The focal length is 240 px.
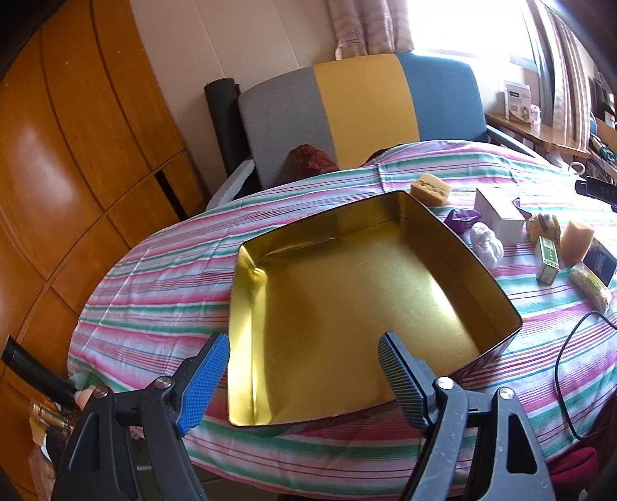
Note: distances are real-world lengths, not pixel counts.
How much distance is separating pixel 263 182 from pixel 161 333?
2.955 ft

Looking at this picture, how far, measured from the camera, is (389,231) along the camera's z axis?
0.362 meters

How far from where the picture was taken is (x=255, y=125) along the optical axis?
0.933m

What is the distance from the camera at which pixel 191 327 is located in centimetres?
34.2

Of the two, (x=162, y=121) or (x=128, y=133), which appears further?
(x=162, y=121)

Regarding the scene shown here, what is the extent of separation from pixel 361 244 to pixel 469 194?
0.898 feet

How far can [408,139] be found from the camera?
0.841 metres

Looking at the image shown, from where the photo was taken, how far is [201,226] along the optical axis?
600 millimetres

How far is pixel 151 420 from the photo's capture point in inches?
2.04

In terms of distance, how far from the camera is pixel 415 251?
0.314 meters

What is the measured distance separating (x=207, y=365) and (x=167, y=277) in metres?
0.472

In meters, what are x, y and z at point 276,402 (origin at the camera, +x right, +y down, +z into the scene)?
(-0.029, 0.143, 0.224)

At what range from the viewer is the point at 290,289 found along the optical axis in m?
0.335

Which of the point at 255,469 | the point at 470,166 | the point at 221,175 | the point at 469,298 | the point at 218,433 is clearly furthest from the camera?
the point at 221,175

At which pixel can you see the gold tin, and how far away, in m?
[347,292], 0.303 m

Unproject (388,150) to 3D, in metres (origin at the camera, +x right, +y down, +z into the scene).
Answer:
(0.234, -0.325, 0.564)

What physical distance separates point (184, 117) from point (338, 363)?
5.103ft

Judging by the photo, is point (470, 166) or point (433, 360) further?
point (470, 166)
